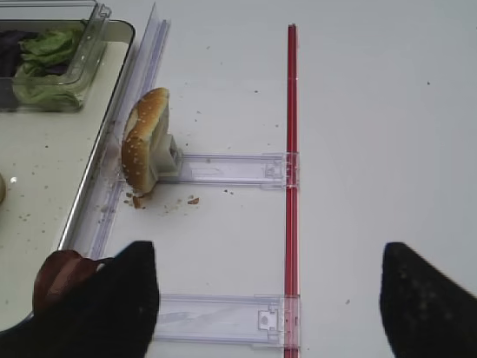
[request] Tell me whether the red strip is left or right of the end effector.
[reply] Hmm, right.
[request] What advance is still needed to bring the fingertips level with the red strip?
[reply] Roughly 22.0 cm ahead of the tips.
